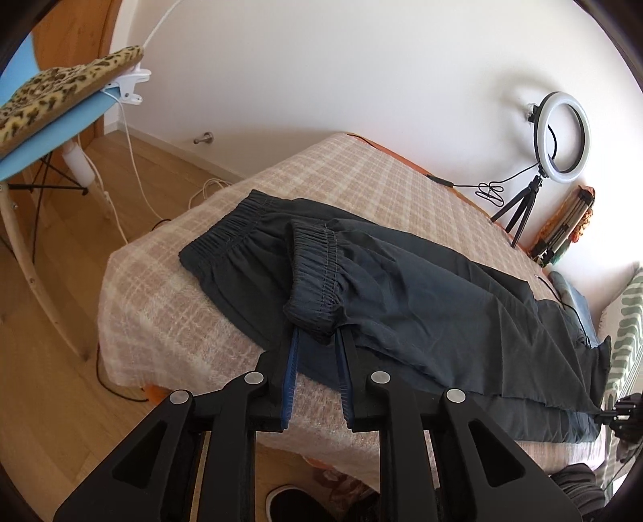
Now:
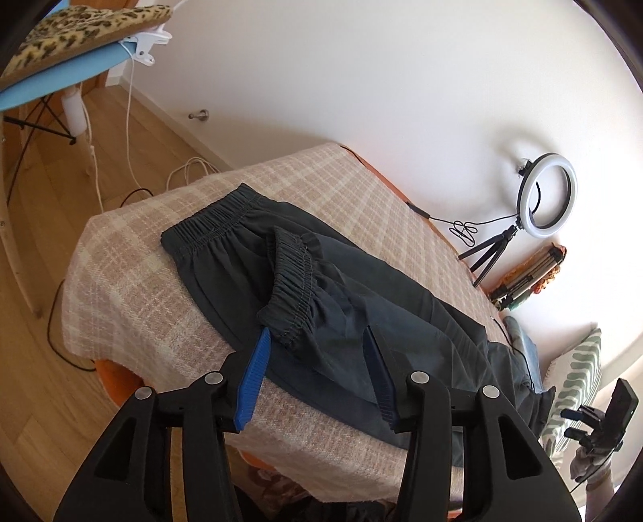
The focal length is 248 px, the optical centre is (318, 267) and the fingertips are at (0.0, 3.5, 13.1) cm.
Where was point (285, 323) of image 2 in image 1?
[313, 306]
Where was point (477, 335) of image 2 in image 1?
[521, 292]
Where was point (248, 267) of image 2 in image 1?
[270, 269]
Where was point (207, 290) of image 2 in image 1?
[231, 298]
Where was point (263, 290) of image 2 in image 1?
[287, 289]
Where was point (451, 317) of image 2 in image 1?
[493, 279]
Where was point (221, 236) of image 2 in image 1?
[238, 244]
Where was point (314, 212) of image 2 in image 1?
[332, 203]
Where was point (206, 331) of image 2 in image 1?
[237, 339]
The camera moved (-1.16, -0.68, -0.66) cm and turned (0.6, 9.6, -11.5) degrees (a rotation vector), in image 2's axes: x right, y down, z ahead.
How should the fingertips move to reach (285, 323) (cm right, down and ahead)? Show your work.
In image 1: (313, 306)
Lens distortion: small
Corrected for the turn = (313, 306) rotated by (-0.6, -9.6, 11.5) degrees = (263, 303)
Shift in x = 263 - 285 = -22 px
Pixels from centre = 263 - 318 = -55 px
Depth = (focal length * move right - pixels from centre * move ahead) / shift = (248 * (-1.16) - (-55) * (-0.66)) / (-22) = (-287.68 - 36.3) / (-22) = -323.98 / (-22) = 14.7 cm
Right of the camera = (x - centre x) * depth / focal length = (285 - 318) * 14.7 / 248 = -2.0 cm
Down from the camera = (y - centre y) * depth / focal length = (323 - 267) * 14.7 / 248 = 3.3 cm
Offset = (right, down, depth) - fingertips = (-2.0, 3.3, 14.7) - (0.0, 3.5, 13.1) = (-2.0, -0.2, 1.6) cm
Is that point where the fingertips would close? no
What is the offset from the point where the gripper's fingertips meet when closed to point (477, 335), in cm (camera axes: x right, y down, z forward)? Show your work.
In image 1: (521, 292)
Lens distortion: too large to triangulate
Depth by eye ≈ 27.0 cm
Right of the camera ≈ 21.0 cm
Down from the camera ≈ 9.0 cm
Offset = (right, down, depth) - fingertips = (21.0, 9.0, 27.0) - (0.0, 3.5, 13.1) = (21.0, 5.5, 13.9) cm
Is that point where the fingertips would close? no
